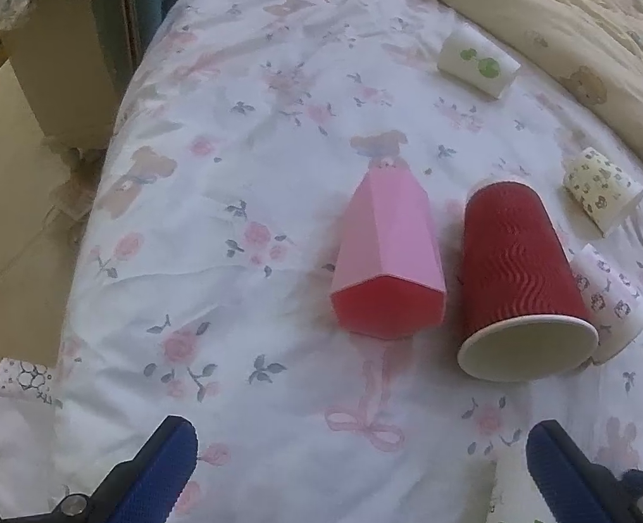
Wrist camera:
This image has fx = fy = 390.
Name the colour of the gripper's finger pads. Dark blue
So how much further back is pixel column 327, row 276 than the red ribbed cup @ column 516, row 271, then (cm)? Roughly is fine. 6 cm
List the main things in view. A pink faceted cup, a dark red ribbed cup, several white patterned cups and two gripper fingers are in view on and above a floral sheet.
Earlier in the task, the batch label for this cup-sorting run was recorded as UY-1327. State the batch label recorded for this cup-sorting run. The batch label recorded was UY-1327.
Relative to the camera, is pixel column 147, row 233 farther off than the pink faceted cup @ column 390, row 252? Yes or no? Yes
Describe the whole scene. Several cups lie on their sides on a white sheet printed with pink flowers and teddy bears. A pink faceted one lies near the middle with a dark red ribbed one beside it, and smaller white patterned ones are scattered to the right. Two gripper fingers reach in from the bottom corners, and a tan floor shows at the left.
